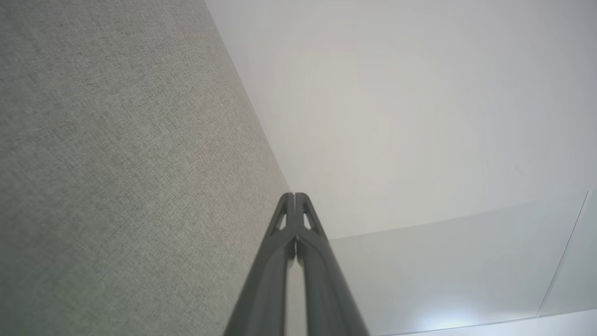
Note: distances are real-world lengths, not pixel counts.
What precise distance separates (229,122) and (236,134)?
0.02 metres

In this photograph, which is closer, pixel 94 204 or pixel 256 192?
pixel 94 204

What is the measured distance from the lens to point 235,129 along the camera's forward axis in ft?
1.04

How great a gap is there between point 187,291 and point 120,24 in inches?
8.75

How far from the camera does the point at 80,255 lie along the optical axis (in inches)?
4.80

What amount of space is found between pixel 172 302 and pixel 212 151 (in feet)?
0.47

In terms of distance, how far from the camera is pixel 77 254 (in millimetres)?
121

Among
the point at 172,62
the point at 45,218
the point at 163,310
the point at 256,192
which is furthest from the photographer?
the point at 256,192

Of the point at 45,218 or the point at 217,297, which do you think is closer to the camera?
the point at 45,218

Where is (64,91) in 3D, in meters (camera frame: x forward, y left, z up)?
(0.130, 0.139, 0.042)

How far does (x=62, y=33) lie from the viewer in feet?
0.44

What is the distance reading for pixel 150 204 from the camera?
0.550ft

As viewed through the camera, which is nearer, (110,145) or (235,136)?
(110,145)

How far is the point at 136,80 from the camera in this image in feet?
0.59

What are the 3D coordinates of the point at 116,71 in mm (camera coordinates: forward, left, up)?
(166, 135, 68)

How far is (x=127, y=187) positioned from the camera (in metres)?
0.15

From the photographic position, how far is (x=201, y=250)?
202mm

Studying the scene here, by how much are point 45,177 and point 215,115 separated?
182mm

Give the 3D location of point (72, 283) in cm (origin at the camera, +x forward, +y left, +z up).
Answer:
(11.6, 12.0, -6.5)

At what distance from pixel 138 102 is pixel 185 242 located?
0.389 ft

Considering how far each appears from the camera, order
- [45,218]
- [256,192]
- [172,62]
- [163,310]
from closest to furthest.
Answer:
1. [45,218]
2. [163,310]
3. [172,62]
4. [256,192]

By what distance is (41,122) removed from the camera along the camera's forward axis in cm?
11.6

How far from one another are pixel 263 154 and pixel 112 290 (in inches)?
10.95
